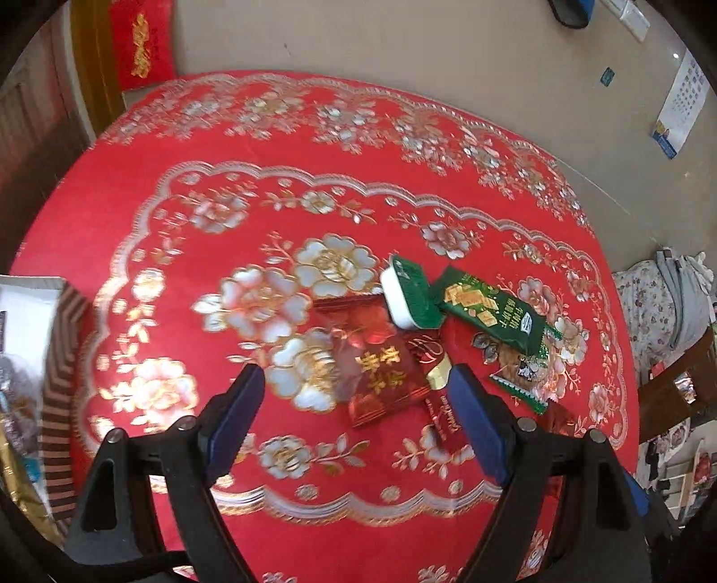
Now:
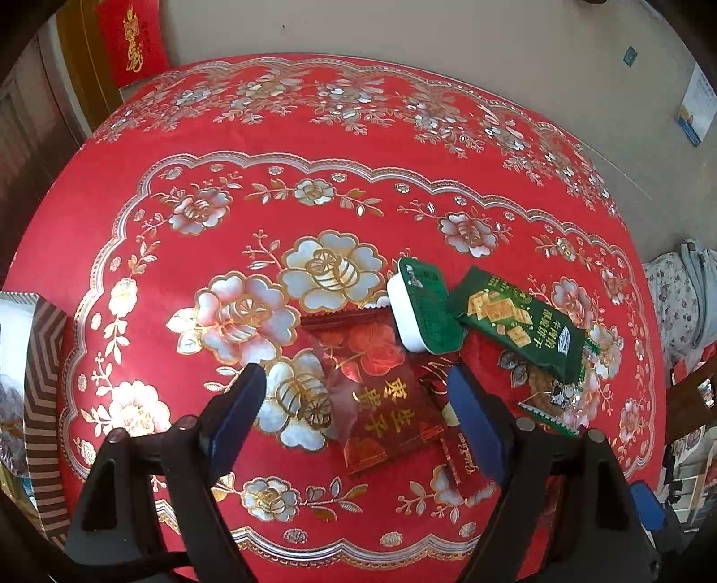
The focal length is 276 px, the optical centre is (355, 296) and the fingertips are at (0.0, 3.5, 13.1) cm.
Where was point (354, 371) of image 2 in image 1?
[357, 340]
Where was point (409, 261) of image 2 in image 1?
[398, 258]
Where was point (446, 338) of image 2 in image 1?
[429, 318]
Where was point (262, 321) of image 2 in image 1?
[279, 305]
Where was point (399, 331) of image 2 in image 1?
[390, 313]
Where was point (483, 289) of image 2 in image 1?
[457, 282]
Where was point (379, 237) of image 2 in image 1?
[372, 240]
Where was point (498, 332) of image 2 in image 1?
[470, 314]
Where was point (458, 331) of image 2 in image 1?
[438, 314]
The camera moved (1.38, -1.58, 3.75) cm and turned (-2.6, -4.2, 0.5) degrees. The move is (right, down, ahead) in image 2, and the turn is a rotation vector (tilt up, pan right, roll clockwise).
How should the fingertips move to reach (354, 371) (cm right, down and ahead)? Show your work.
Same point in image 1: (357, 340)
Lens distortion: small
Without the rotation = (357, 340) rotated by (2.6, 4.2, -0.5) degrees = (378, 327)
Disparity in y = 327 - 371 = -44 px
Pixels from centre = 327 - 296 = 31 px
Depth = (focal length × move down - pixels from centre × move ahead) / disparity = (276 × (-1.58) - 31 × 3.75) / (-44) = (-436.08 - 116.25) / (-44) = -552.33 / (-44) = 12.6 cm
Right of the camera = (x - centre x) × depth / focal length = (354 - 355) × 12.6 / 276 = 0.0 cm
Down from the camera = (y - centre y) × depth / focal length = (371 - 296) × 12.6 / 276 = 3.4 cm
Offset = (right, down, depth) - fingertips = (0.0, 3.4, 12.6) - (0.0, 3.5, 13.1) = (0.0, -0.1, -0.5) cm
Between the fingers? yes
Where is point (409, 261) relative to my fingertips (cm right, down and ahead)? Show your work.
Same point in image 1: (398, 258)
Lens distortion: small
Without the rotation = (398, 258) rotated by (2.6, 4.2, -0.5) degrees = (419, 244)
Disparity in y = 244 - 261 = -17 px
Pixels from centre = 244 - 296 = -52 px
Depth = (focal length × move down - pixels from centre × move ahead) / disparity = (276 × (-1.58) - (-52) × 3.75) / (-17) = (-436.08 - (-195)) / (-17) = -241.08 / (-17) = 14.2 cm
Right of the camera = (x - centre x) × depth / focal length = (409 - 355) × 14.2 / 276 = 2.8 cm
Down from the camera = (y - centre y) × depth / focal length = (261 - 296) × 14.2 / 276 = -1.8 cm
Offset = (right, down, depth) - fingertips = (2.8, -1.8, 14.2) - (0.0, 3.5, 13.1) = (2.8, -5.3, 1.1) cm
Between the fingers? no
